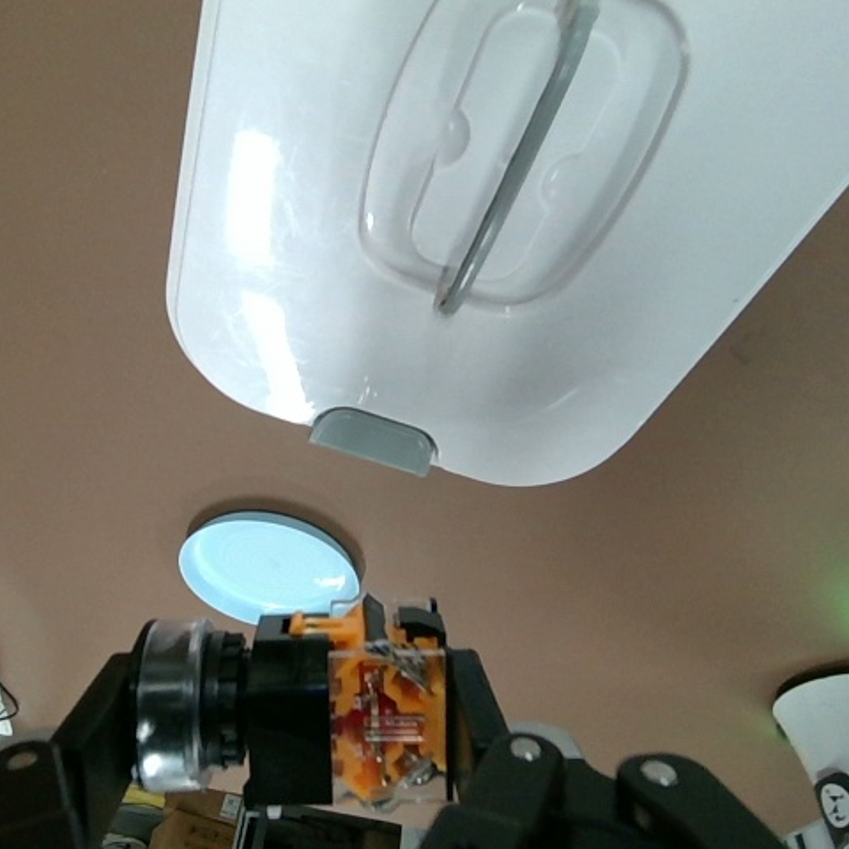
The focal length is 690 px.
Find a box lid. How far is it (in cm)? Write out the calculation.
Pixel: (301, 266)
Endpoints: (172, 243), (798, 243)
Apparent span = 798 - 172 = 626 px
Real span ≈ 25.1 cm
Depth = focal length · real span / apparent span = 690 · 25.1 / 626 = 27.7 cm
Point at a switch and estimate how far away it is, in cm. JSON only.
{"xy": [338, 715], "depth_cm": 13.5}
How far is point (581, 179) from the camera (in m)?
0.26
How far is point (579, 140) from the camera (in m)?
0.25
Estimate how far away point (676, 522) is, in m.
0.58
